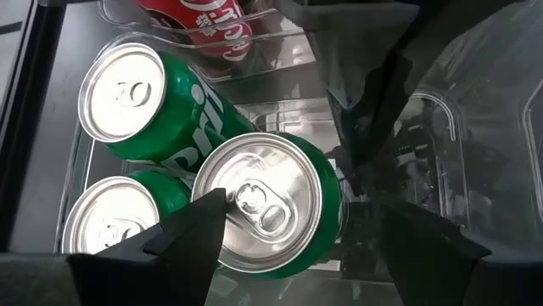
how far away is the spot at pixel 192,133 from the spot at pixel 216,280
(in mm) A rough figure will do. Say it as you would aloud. one hundred fifty-one millimetres
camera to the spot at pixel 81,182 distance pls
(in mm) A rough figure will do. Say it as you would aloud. three hundred six millimetres
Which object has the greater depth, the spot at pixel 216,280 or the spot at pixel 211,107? the spot at pixel 216,280
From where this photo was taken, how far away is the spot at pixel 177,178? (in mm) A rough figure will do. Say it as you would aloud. one hundred forty-six millimetres
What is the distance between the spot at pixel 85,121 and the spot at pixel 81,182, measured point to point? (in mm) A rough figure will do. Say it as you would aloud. two hundred twelve millimetres
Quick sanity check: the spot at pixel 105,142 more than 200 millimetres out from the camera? no
